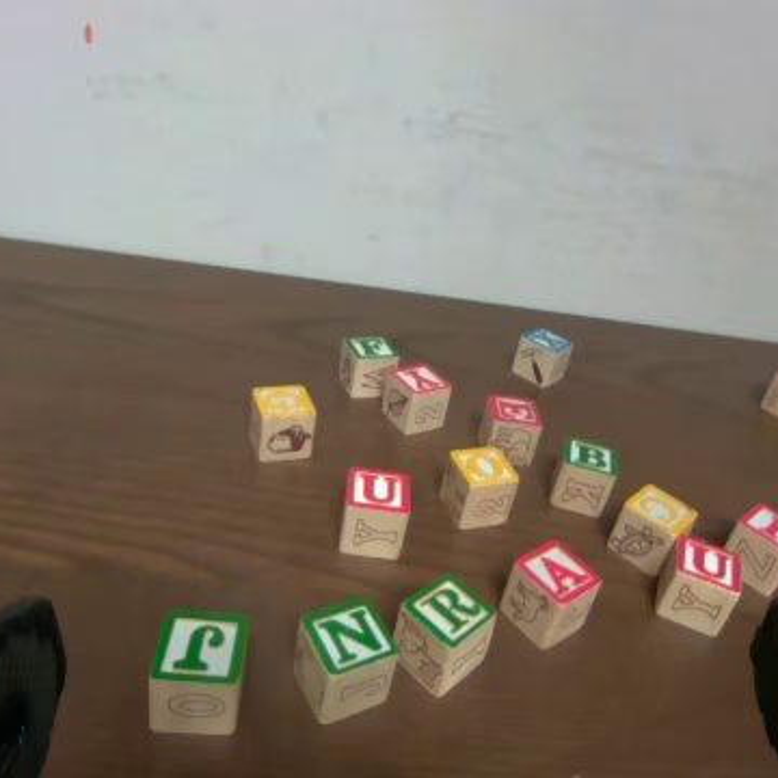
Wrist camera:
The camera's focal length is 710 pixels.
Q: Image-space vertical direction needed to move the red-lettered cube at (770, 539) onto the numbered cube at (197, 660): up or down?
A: Down
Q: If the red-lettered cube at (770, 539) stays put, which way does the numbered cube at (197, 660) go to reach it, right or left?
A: Right
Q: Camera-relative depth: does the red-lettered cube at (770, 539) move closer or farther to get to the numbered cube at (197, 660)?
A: Closer
